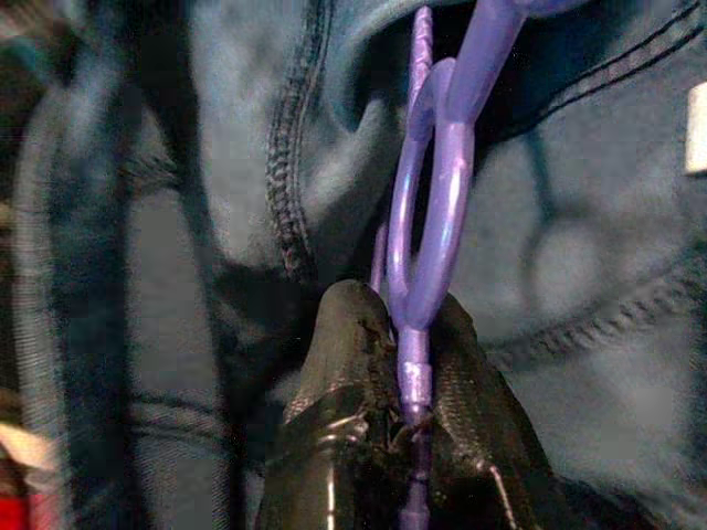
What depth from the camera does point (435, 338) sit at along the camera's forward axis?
0.232 feet

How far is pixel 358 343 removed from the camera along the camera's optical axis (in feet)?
0.219

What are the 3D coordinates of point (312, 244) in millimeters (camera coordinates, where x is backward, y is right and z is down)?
(-131, -12, -5)

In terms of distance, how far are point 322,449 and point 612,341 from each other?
0.097 metres

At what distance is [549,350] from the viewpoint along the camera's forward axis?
5.16 inches

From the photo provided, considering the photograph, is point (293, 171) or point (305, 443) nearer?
point (305, 443)

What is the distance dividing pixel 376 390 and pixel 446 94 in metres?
0.042

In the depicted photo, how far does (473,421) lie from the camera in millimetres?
60

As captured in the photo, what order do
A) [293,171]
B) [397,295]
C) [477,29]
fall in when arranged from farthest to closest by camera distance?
[293,171] > [397,295] > [477,29]

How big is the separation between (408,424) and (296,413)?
0.051ft

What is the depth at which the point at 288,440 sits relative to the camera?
60 millimetres

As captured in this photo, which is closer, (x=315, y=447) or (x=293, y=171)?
(x=315, y=447)

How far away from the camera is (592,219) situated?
0.122 m

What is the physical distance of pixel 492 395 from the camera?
0.064m

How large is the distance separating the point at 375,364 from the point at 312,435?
13 millimetres

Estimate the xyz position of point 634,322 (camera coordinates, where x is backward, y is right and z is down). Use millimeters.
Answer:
(-115, 73, 16)

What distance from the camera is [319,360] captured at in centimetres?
6.7

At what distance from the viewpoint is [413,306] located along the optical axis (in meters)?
0.067

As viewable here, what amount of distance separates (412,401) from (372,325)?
0.043 ft

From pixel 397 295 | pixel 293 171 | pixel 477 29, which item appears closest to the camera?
pixel 477 29

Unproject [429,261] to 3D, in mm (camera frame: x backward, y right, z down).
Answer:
(-61, 10, 0)
